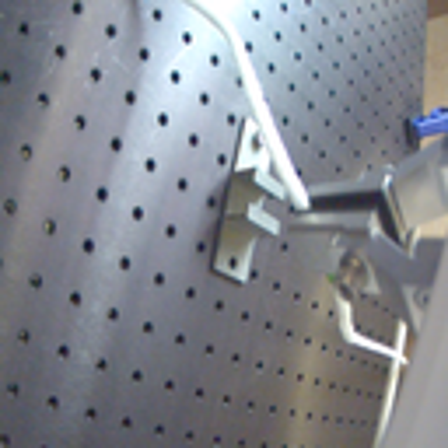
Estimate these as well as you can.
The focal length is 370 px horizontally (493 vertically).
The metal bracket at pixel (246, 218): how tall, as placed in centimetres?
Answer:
Approx. 2.8 centimetres.
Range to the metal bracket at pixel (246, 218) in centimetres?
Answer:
Approx. 23.6 centimetres.
